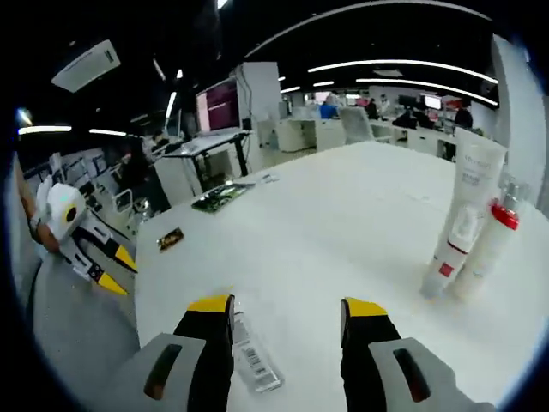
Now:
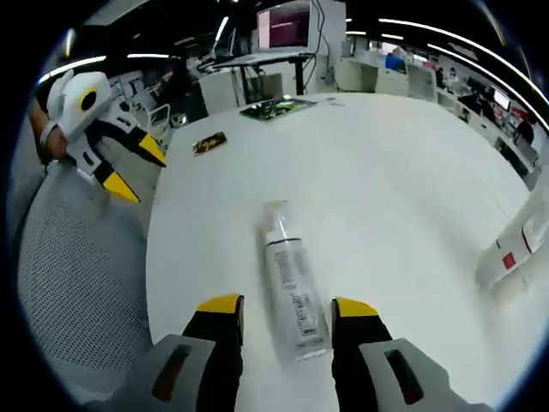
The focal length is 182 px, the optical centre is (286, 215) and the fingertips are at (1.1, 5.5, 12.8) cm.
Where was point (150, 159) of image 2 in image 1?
[125, 266]
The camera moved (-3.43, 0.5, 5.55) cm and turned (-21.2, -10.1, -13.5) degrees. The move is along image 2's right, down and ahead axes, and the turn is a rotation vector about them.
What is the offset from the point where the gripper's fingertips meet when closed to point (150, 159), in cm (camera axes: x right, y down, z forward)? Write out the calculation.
Same point in image 1: (125, 266)
Lens distortion: too large to triangulate
Depth ≈ 16.4 cm
Right of the camera ≈ -16.1 cm
Down from the camera ≈ -6.7 cm
From the fingertips = (right, down, depth) - fingertips = (-16.1, -6.7, 16.4) - (1.1, 5.5, 12.8) = (-17.2, -12.2, 3.6) cm
Is that point where the fingertips would close? no
